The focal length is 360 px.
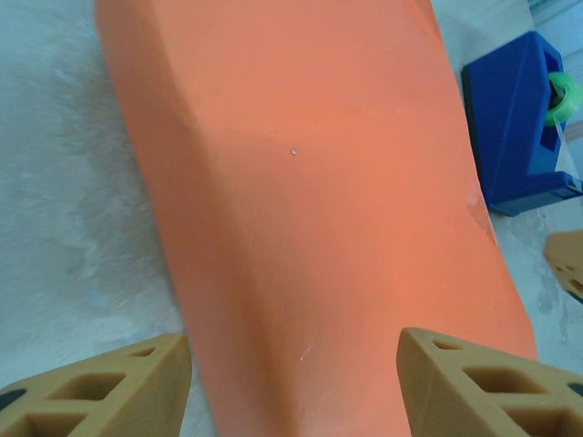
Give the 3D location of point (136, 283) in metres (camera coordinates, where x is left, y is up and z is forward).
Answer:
(0.064, -0.028, 0.148)

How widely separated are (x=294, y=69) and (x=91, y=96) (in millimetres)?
91

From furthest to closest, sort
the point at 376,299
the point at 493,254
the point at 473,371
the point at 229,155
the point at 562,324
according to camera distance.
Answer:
the point at 562,324
the point at 493,254
the point at 376,299
the point at 229,155
the point at 473,371

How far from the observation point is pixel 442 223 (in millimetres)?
157

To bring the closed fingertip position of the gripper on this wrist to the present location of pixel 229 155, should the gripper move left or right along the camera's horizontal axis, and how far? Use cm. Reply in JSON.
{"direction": "left", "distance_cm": 1.8}

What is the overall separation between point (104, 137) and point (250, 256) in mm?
95

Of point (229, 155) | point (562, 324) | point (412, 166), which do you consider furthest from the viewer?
point (562, 324)

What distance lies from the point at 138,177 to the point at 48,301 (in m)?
0.060

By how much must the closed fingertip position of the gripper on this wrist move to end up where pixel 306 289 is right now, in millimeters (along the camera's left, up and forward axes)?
(-5, 11, 18)

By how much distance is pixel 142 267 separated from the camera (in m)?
0.151

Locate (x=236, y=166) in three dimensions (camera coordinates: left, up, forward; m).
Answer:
(0.015, 0.015, 0.106)

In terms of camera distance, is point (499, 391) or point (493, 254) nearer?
point (499, 391)

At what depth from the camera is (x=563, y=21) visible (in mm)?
567

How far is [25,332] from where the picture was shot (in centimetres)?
12.5

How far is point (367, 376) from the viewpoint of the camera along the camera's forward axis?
120mm

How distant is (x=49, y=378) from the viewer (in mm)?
69

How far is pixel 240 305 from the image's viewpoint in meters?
0.108

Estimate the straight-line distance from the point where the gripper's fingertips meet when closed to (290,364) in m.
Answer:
0.015

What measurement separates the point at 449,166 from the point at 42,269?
6.99 inches

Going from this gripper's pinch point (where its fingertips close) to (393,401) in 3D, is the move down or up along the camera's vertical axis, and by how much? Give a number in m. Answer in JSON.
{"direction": "down", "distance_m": 0.031}

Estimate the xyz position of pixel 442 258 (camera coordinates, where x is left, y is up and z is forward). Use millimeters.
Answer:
(-67, -18, 153)

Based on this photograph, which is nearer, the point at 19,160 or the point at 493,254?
the point at 19,160

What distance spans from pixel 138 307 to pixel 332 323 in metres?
0.083

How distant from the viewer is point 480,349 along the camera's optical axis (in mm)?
77

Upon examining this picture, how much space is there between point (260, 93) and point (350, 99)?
0.040 m

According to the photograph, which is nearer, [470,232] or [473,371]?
[473,371]

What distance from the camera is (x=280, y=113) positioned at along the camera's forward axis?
118 millimetres
